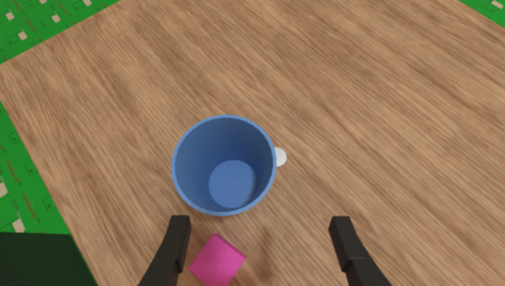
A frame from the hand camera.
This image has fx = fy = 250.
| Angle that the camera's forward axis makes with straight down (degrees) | 22 |
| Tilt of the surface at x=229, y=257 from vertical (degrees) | 90 |
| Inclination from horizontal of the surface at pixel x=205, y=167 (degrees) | 81 |
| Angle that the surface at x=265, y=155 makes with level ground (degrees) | 81 |
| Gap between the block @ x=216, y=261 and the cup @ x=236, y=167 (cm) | 2.1 |
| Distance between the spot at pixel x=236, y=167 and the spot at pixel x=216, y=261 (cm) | 10.7 |
